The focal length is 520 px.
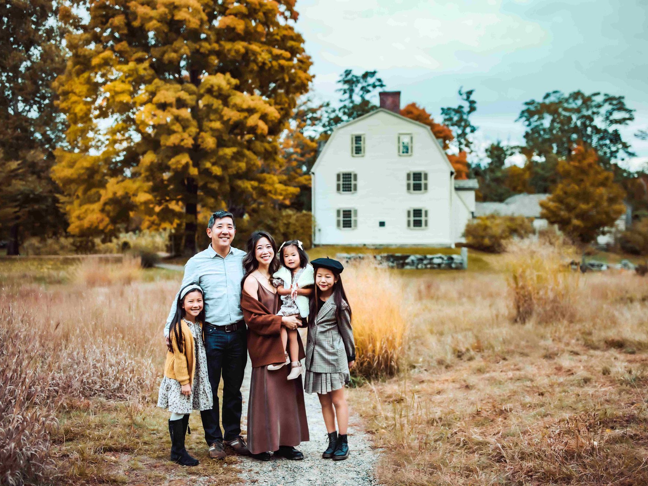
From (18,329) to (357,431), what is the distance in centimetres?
328

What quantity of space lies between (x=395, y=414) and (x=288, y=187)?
592 inches

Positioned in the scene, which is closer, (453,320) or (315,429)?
(315,429)

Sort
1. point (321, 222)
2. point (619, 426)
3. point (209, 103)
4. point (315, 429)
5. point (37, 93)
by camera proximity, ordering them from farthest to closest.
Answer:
point (321, 222) → point (209, 103) → point (37, 93) → point (315, 429) → point (619, 426)

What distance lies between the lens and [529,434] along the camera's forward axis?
14.0ft

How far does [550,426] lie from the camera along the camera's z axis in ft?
14.5

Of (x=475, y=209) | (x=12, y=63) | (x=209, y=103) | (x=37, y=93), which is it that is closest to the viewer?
(x=12, y=63)

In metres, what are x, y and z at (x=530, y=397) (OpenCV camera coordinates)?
(2.17, 1.62, 5.44)

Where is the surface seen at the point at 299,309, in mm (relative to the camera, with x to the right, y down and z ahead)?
(-196, 533, 4194)

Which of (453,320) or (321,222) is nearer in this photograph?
(453,320)

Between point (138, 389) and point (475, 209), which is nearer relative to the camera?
point (138, 389)

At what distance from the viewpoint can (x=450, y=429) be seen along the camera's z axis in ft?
15.6

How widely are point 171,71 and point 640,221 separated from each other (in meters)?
38.1

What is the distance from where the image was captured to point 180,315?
13.1 ft

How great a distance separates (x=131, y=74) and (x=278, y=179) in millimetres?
6114

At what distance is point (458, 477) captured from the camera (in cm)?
359

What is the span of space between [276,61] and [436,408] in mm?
15053

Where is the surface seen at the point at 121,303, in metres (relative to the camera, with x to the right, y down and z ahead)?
(-3.15, 0.95, 8.17)

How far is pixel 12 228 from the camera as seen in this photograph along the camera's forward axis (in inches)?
344

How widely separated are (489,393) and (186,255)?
15.5 metres

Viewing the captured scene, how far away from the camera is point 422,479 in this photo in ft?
11.9

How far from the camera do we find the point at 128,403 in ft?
17.1

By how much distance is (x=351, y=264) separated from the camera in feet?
33.7
